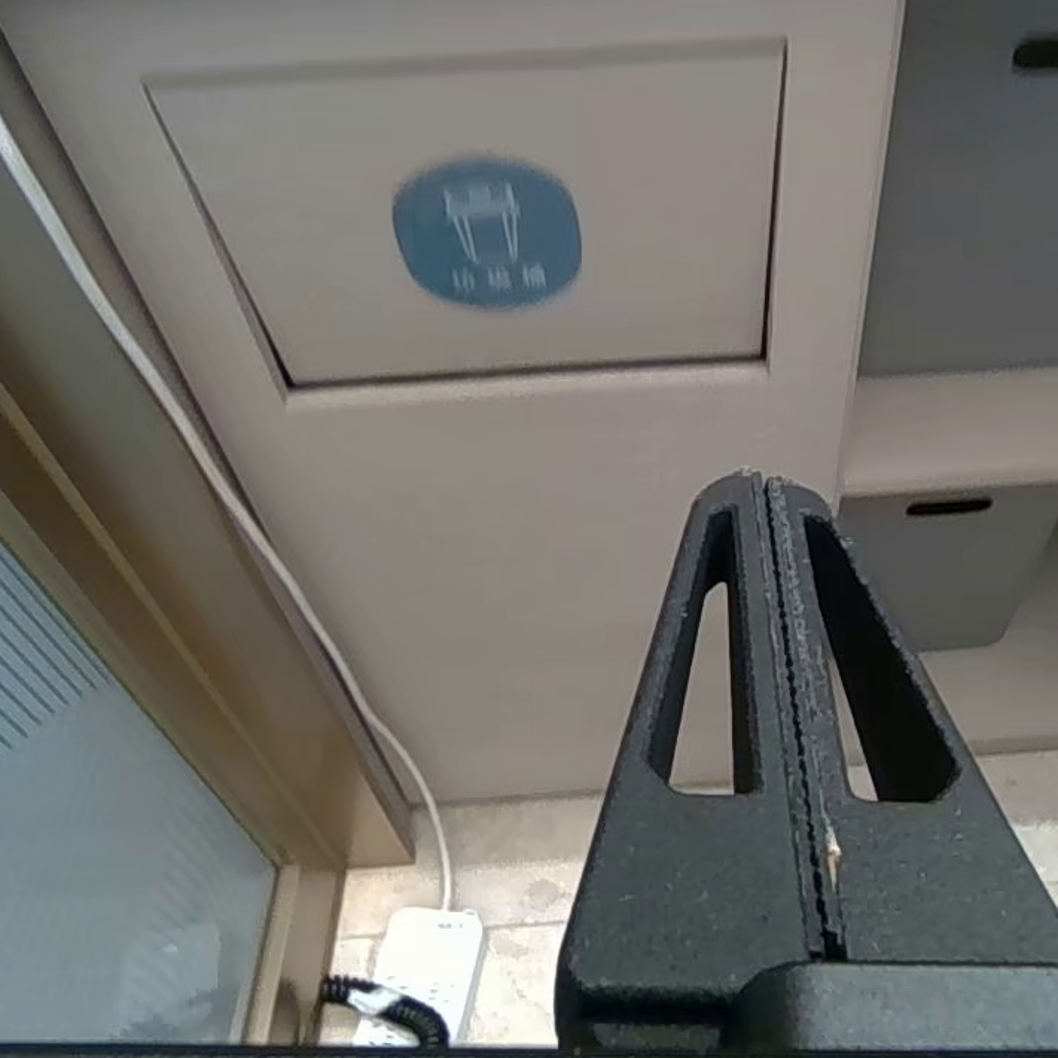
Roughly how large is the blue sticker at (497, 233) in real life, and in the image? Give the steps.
Physical size ≈ 9.8 cm
Edge pixels: (395, 233), (579, 233)
Apparent size = 579 - 395 = 184 px
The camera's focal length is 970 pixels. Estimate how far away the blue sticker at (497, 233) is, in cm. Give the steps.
Depth = focal length · physical size / apparent size = 970 · 9.8 / 184 = 51.7 cm
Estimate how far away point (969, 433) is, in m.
0.728
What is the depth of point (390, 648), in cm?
78.1
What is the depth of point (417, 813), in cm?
97.5
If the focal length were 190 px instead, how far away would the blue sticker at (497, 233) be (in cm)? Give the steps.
Depth = focal length · physical size / apparent size = 190 · 9.8 / 184 = 10.1 cm
